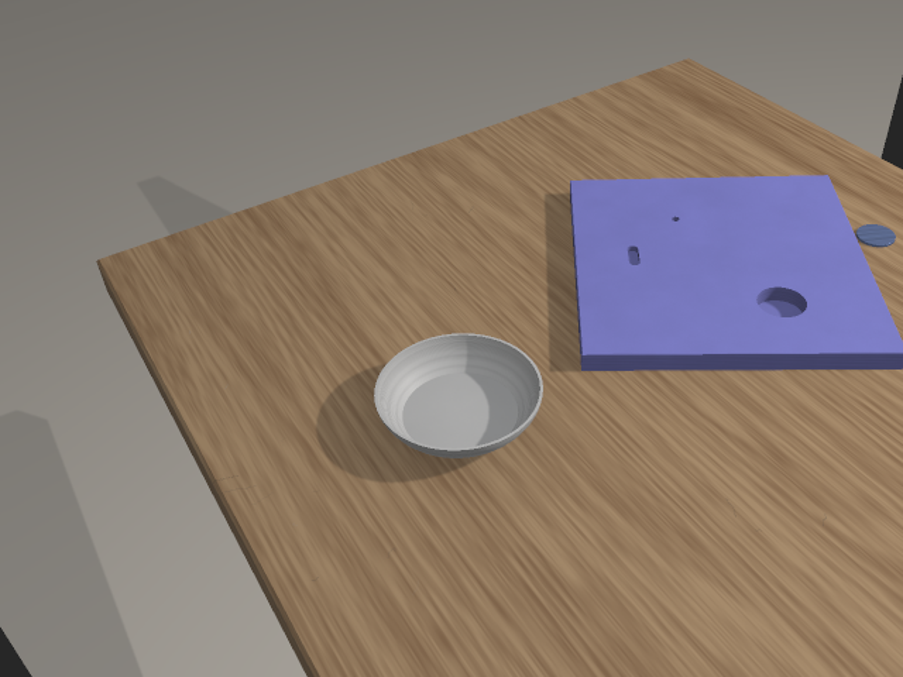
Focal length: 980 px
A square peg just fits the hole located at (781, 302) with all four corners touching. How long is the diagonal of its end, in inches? 1.1
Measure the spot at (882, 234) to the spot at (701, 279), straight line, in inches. 5.5
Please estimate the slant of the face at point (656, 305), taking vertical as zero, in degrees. 90
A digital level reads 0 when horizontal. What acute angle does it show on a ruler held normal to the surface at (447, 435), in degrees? 90
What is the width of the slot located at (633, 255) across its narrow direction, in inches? 0.3
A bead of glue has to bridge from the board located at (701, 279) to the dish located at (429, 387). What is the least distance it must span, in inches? 1.3
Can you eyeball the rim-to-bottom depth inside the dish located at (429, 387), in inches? 0.7
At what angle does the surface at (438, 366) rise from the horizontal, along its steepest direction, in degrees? 47
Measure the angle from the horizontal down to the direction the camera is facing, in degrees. 41
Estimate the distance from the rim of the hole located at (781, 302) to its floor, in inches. 0.4
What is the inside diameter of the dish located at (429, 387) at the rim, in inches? 3.5
